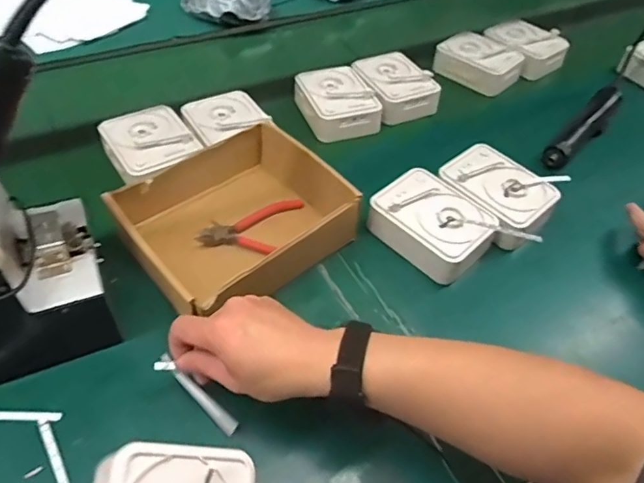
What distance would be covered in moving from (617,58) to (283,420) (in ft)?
2.68

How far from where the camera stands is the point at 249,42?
3.110 ft

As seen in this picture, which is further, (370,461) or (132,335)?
(132,335)

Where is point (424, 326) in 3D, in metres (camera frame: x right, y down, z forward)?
(0.106, 0.088, 0.527)

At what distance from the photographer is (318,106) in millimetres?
728

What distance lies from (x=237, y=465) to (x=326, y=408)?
4.47 inches

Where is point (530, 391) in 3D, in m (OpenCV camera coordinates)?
(0.152, 0.109, 0.367)

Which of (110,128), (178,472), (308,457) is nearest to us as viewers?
(178,472)

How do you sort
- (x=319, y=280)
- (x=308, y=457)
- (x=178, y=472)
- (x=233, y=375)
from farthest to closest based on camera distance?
1. (x=319, y=280)
2. (x=308, y=457)
3. (x=233, y=375)
4. (x=178, y=472)

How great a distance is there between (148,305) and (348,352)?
234mm

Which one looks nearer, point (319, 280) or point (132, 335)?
point (132, 335)

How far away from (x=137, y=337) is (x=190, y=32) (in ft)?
2.04

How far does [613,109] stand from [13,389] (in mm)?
853

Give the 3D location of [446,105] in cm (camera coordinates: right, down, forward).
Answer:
(23.7, -25.8, 97.0)

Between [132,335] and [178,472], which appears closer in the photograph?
[178,472]

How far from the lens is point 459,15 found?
3.803ft

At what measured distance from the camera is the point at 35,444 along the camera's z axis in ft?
1.42

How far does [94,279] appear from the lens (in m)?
0.45

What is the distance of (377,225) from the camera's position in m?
0.59

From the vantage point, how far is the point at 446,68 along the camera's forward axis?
0.86m

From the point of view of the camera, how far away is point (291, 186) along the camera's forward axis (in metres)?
0.64

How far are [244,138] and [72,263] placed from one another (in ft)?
0.84

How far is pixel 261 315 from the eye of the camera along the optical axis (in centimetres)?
40.6
